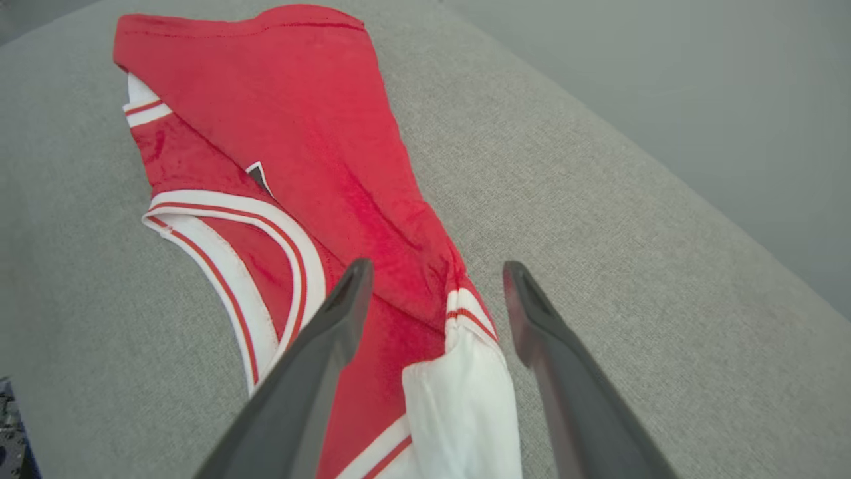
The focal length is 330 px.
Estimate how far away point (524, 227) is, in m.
0.23
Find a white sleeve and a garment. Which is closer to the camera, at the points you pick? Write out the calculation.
White sleeve: at (459, 400), depth ≈ 14.4 cm
Garment: at (300, 120), depth ≈ 23.3 cm
Comparison: 14.4 < 23.3
Closer to the camera: white sleeve
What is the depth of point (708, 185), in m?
0.44
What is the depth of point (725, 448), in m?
0.18
